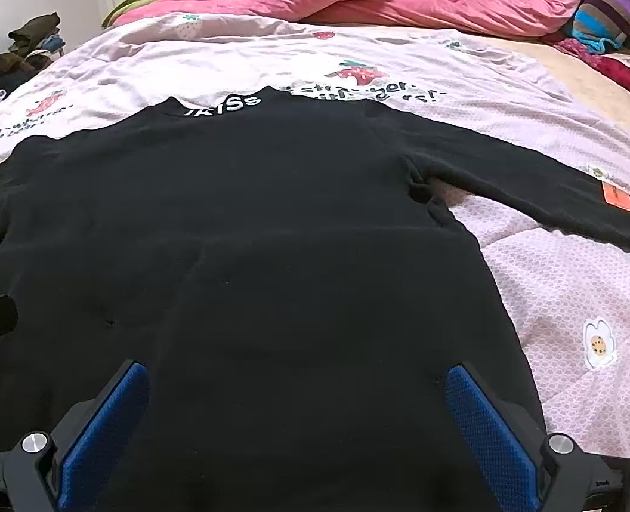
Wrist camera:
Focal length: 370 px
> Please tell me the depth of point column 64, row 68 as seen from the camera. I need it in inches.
24.0
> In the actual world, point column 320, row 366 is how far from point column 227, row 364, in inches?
1.8
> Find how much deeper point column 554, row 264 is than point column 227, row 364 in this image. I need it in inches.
1.1
